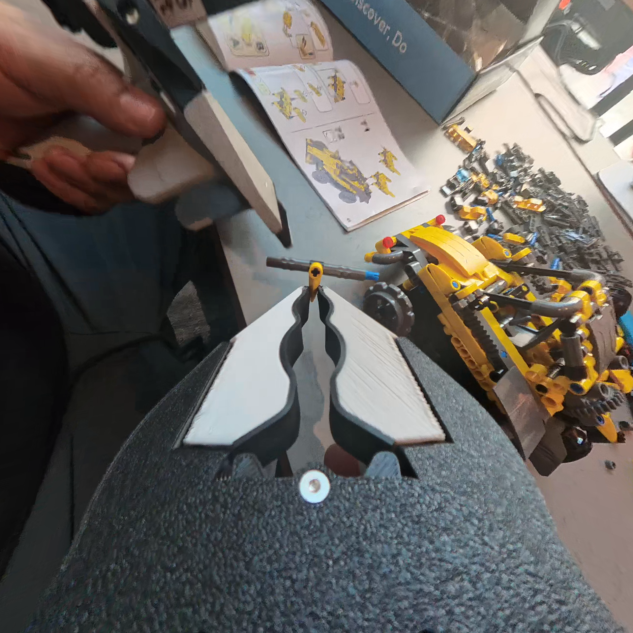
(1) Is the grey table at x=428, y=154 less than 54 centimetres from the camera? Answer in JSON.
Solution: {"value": true}
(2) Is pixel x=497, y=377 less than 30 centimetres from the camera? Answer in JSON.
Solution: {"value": true}
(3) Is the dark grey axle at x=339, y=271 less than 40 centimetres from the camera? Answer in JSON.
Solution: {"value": true}
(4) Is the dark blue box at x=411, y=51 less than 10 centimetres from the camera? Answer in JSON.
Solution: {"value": false}
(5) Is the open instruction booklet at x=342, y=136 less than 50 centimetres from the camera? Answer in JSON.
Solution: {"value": true}
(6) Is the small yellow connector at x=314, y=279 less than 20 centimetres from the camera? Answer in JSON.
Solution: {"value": true}
